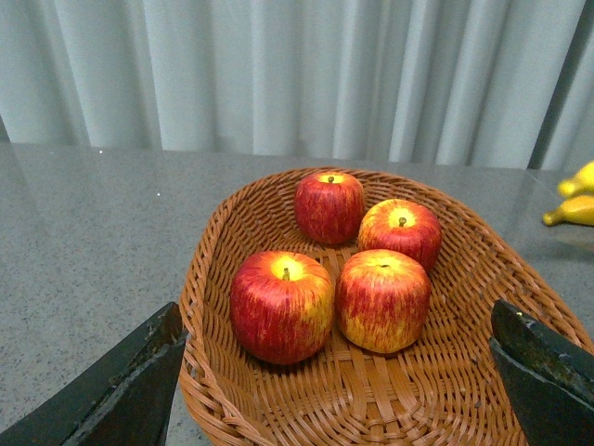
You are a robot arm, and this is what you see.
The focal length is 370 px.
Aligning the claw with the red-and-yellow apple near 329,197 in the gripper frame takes 21 millimetres to the right and 76 millimetres down.
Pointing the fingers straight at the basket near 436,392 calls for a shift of 80 millimetres to the right and 139 millimetres down.
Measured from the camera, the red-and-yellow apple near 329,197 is 340 millimetres away.
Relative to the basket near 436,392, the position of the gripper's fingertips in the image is higher.
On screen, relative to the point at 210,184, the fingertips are lower.
